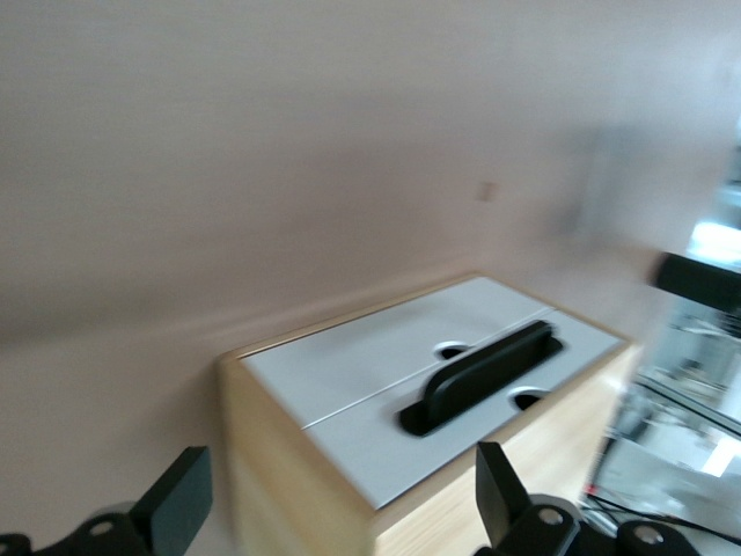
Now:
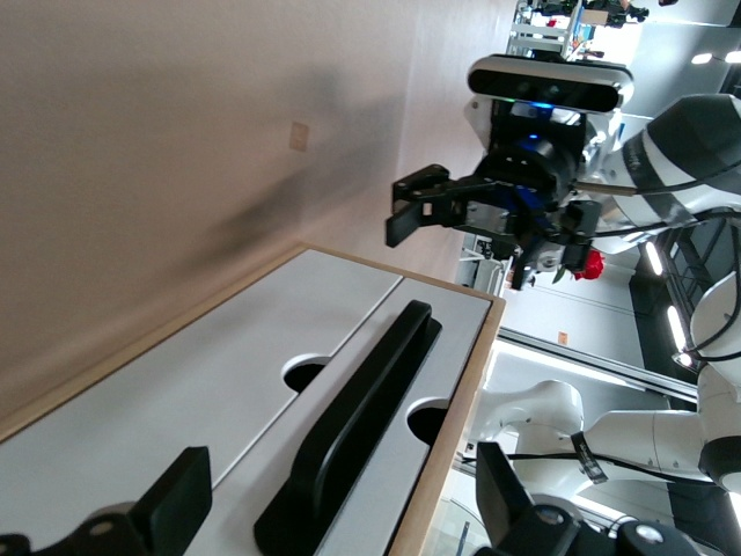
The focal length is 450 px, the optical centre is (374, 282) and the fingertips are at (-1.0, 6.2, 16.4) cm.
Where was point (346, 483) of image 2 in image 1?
[454, 411]
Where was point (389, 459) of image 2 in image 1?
[487, 410]
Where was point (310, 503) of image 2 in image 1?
[427, 409]
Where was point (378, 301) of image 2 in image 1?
[521, 320]
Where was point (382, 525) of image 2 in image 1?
[469, 438]
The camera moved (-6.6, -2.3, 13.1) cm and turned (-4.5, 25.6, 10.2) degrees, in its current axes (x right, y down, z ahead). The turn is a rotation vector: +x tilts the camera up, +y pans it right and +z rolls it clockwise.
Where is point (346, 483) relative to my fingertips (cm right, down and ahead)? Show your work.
Same point in image 1: (454, 411)
Lens distortion: small
Corrected for the turn = (454, 411) rotated by (4.5, -25.6, -10.2) degrees = (269, 376)
Parallax in y = 376 - 483 = -107 px
Pixels from centre = 376 - 282 = 94 px
Depth = (focal length × move down - pixels from centre × move ahead) / parallax = (450 × (-2.3) - 94 × 13.1) / (-107) = (-1035 - 1231.4) / (-107) = -2266.4 / (-107) = 21.2 cm
Right of the camera = (x - centre x) × depth / focal length = (346 - 374) × 21.2 / 450 = -1.3 cm
Down from the camera = (y - centre y) × depth / focal length = (483 - 282) × 21.2 / 450 = 9.5 cm
Offset = (right, down, depth) - fingertips = (-1.3, 9.5, 21.2) - (-1.0, 6.2, 16.4) = (-0.3, 3.3, 4.8) cm
Between the fingers? no
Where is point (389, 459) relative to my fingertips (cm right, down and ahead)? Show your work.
Same point in image 1: (487, 410)
Lens distortion: small
Corrected for the turn = (487, 410) rotated by (4.5, -25.6, -10.2) degrees = (300, 367)
Parallax in y = 367 - 459 = -92 px
Pixels from centre = 367 - 282 = 85 px
Depth = (focal length × move down - pixels from centre × move ahead) / parallax = (450 × (-2.3) - 85 × 13.1) / (-92) = (-1035 - 1113.5) / (-92) = -2148.5 / (-92) = 23.4 cm
Right of the camera = (x - centre x) × depth / focal length = (389 - 374) × 23.4 / 450 = 0.8 cm
Down from the camera = (y - centre y) × depth / focal length = (459 - 282) × 23.4 / 450 = 9.2 cm
Offset = (right, down, depth) - fingertips = (0.8, 9.2, 23.4) - (-1.0, 6.2, 16.4) = (1.8, 3.0, 7.0) cm
Between the fingers? no
